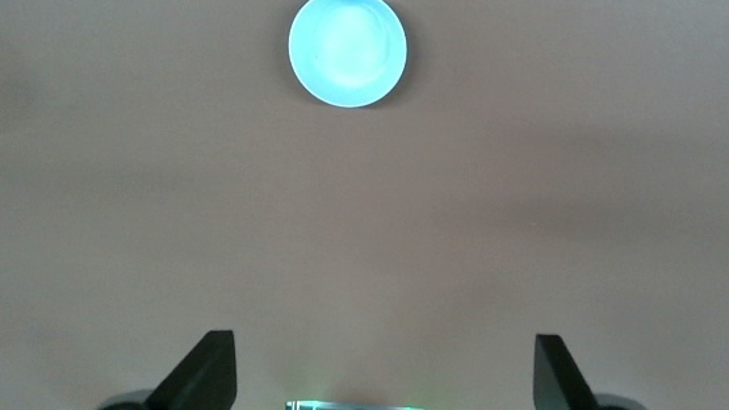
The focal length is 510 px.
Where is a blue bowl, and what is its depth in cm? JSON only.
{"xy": [346, 33], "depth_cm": 55.3}
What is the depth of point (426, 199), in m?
0.618
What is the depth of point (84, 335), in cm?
65.6
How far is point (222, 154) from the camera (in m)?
0.591
